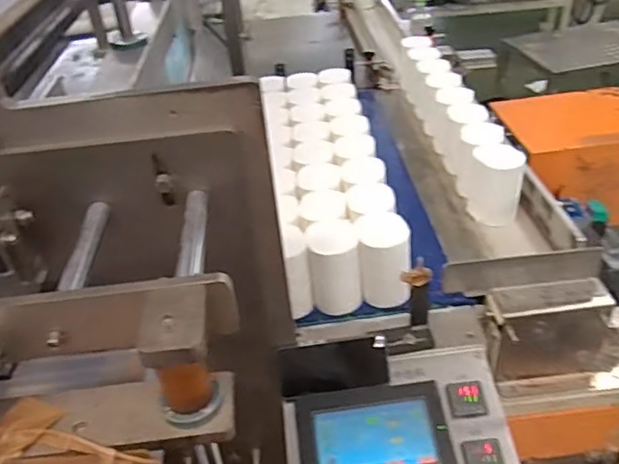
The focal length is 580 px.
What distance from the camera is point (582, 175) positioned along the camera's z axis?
1224 mm

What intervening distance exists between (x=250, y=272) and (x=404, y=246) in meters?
0.288

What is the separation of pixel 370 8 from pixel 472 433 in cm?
193.0

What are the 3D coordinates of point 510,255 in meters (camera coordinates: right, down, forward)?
(0.348, 0.040, 1.009)

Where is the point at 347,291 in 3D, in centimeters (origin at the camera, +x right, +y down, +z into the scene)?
(6.3, 9.7, 95.9)

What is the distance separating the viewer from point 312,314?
956mm

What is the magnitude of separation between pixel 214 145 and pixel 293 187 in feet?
1.383

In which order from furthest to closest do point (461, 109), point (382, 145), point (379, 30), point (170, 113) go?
point (379, 30)
point (382, 145)
point (461, 109)
point (170, 113)

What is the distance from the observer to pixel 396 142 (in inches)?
56.00

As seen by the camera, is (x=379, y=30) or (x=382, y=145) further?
(x=379, y=30)

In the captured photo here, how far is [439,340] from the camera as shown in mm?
888

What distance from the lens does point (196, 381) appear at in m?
0.465

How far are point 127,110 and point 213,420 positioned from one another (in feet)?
1.132

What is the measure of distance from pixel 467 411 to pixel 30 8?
1018 mm

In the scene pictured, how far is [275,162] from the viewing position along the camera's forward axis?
3.700 ft

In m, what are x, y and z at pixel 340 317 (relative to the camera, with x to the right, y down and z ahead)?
(0.052, 0.141, 0.969)

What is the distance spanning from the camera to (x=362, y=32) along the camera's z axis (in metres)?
2.172

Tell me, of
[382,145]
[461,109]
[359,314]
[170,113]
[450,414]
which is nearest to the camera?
[170,113]

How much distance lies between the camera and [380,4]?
7.758 ft

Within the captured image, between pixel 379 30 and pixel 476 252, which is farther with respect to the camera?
pixel 379 30

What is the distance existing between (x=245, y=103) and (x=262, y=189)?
0.113 metres

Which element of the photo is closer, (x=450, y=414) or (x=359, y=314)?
(x=450, y=414)

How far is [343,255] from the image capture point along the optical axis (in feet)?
3.016
